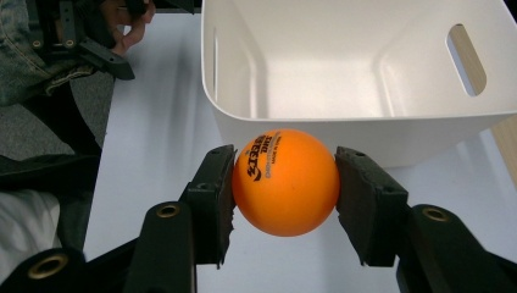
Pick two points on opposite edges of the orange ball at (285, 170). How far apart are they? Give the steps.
Actual size: about 3.6 cm
Edges: (285, 130), (285, 236)
Apparent size = 236 - 130 = 106 px
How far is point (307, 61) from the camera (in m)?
0.374
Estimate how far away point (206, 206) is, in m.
0.072
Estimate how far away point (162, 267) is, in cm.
5.1
